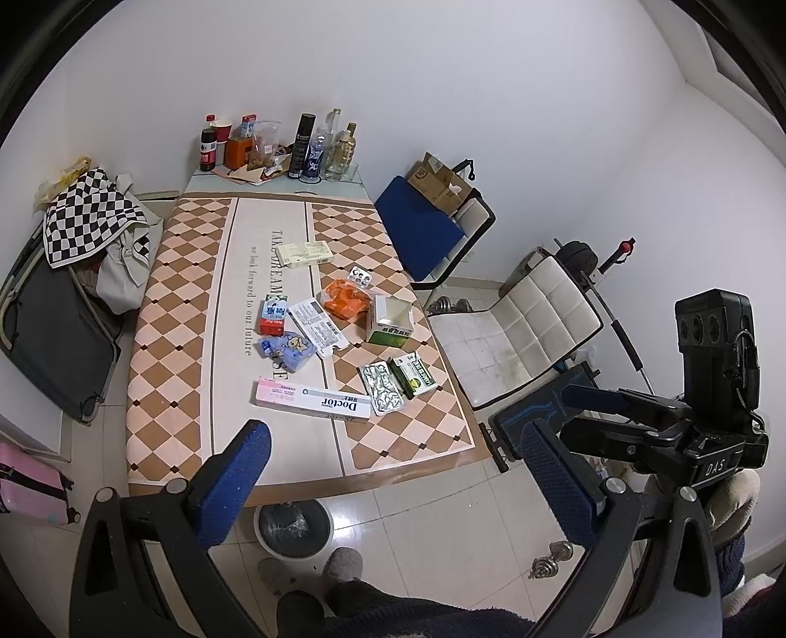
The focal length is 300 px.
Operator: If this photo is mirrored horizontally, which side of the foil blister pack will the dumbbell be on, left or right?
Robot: left
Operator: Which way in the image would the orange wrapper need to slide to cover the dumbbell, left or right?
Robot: right
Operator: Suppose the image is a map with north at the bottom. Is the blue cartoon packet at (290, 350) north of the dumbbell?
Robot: no
